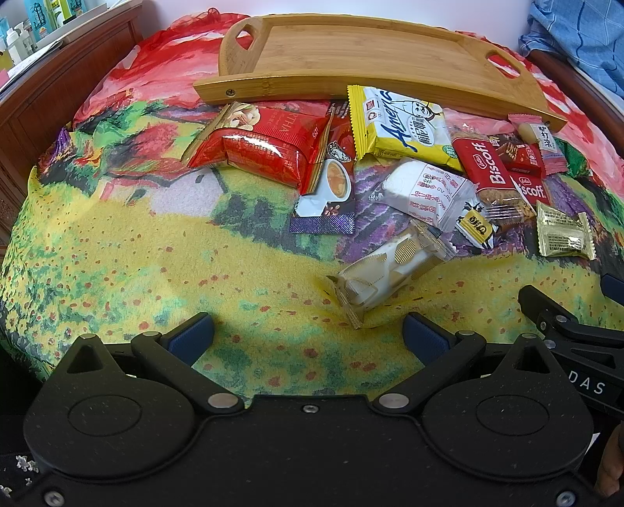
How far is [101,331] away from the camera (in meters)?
0.141

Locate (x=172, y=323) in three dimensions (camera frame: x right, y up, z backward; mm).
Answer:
(-77, -43, -146)

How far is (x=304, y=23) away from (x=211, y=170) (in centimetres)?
32.9

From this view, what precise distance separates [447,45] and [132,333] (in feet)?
1.690

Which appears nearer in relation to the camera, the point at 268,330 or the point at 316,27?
the point at 268,330

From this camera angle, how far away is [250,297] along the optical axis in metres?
0.153

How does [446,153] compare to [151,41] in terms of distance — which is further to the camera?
[151,41]

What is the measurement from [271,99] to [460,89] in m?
0.166

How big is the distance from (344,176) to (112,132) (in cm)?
24.1

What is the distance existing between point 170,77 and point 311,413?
1.217 ft

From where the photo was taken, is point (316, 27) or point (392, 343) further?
point (316, 27)

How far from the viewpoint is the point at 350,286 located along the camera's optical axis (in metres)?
0.147

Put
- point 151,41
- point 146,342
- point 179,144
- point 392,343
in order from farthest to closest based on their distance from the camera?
point 151,41, point 179,144, point 392,343, point 146,342

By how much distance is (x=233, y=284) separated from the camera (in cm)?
15.6

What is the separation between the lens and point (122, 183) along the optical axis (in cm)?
19.3

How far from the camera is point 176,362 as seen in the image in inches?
2.92

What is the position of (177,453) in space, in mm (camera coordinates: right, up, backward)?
(-25, -40, -40)

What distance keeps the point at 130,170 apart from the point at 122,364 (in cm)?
17.8

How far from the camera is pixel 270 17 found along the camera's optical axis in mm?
336

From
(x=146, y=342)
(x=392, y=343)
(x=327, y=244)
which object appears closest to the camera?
(x=146, y=342)

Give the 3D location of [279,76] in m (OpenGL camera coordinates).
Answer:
(-0.025, 0.135, -0.203)

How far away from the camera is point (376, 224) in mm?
169

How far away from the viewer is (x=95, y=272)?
0.524 ft
